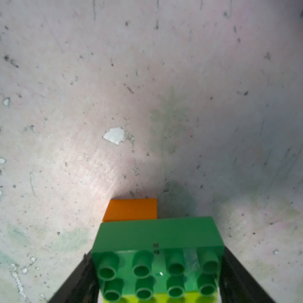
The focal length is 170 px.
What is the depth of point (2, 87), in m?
0.092
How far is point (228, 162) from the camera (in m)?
0.106
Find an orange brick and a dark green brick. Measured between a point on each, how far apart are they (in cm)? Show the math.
Orange brick: pixel (133, 210), depth ≈ 10.5 cm
Dark green brick: pixel (158, 233), depth ≈ 8.5 cm
Difference in the image plane ≈ 1.6 cm
Depth difference = 10.5 - 8.5 = 2.0 cm
Straight-line distance = √(difference in the image plane² + depth difference²) = √(1.6² + 2.0²) = 2.6 cm
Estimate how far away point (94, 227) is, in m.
0.125
